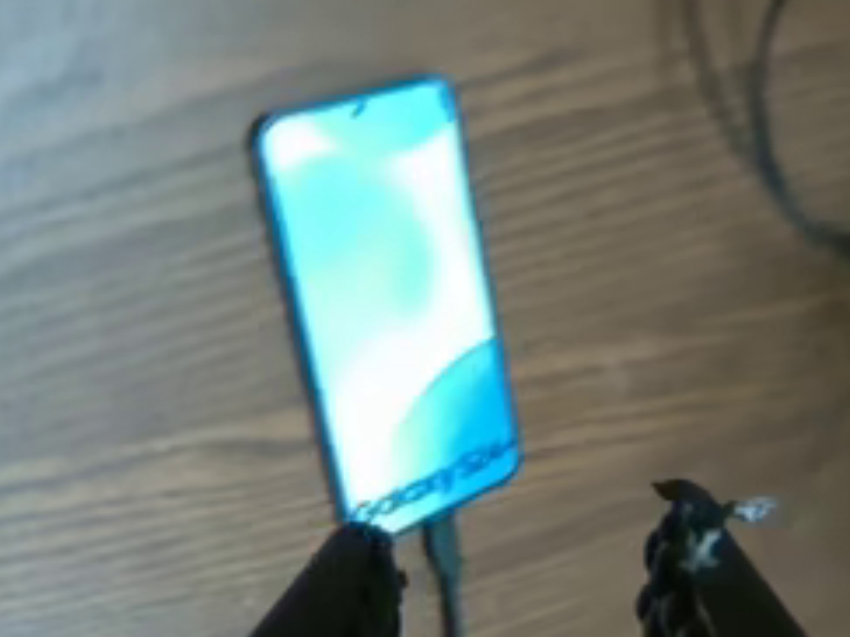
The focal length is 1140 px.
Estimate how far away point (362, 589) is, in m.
0.078
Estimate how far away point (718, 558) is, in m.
0.083
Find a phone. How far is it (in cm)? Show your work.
Location: (362, 155)
Opposite edges: (347, 99), (443, 508)
Size in pixels = √((443 − 347)² + (508 − 99)²) = 420 px
True size ≈ 15.5 cm
Depth = focal length × true size ÷ size in pixels = 1140 × 15.5 ÷ 420 = 42.1 cm
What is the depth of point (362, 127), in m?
0.387
